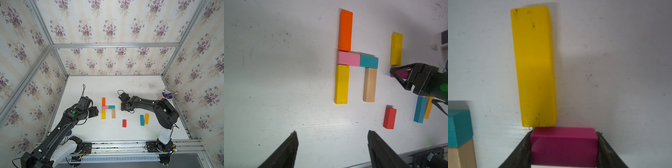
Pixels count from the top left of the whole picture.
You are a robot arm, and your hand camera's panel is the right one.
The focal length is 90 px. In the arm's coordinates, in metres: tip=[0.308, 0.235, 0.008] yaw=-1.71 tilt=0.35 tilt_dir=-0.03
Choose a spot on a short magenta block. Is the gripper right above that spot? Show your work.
Short magenta block: pixel (564, 145)
Where the gripper would land: (566, 138)
Gap right in the picture: about -0.003 m
Gap up in the picture: about 0.005 m (as if seen from straight overhead; perspective puts the point's pixel below the landing spot)
Picture right, in the arm's axes = (cos(yaw), sin(yaw)) = (cos(-1.71), sin(-1.71)) = (-0.139, -0.990)
Picture up, in the arm's axes = (-sin(yaw), cos(yaw)) = (0.990, -0.139)
Move = gap right * picture right + gap up * picture up = -0.003 * (-0.139, -0.990) + 0.005 * (0.990, -0.139) = (0.005, 0.002) m
Target = tip + move = (0.308, 0.235) + (0.005, 0.002) = (0.313, 0.237) m
Distance to move = sqrt(0.005^2 + 0.002^2) = 0.005 m
Lined up (within 0.02 m)? 0.005 < 0.02, so yes
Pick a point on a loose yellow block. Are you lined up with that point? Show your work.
Loose yellow block: pixel (534, 65)
Where the gripper would land: (566, 138)
Gap right in the picture: about -0.027 m
Gap up in the picture: about 0.066 m
Picture right, in the arm's axes = (cos(yaw), sin(yaw)) = (cos(-1.71), sin(-1.71)) = (-0.139, -0.990)
Picture up, in the arm's axes = (-sin(yaw), cos(yaw)) = (0.990, -0.139)
Move = gap right * picture right + gap up * picture up = -0.027 * (-0.139, -0.990) + 0.066 * (0.990, -0.139) = (0.069, 0.018) m
Target = tip + move = (0.308, 0.235) + (0.069, 0.018) = (0.377, 0.253) m
Distance to move = sqrt(0.069^2 + 0.018^2) = 0.071 m
Lined up (within 0.02 m)? 0.071 >= 0.02, so no
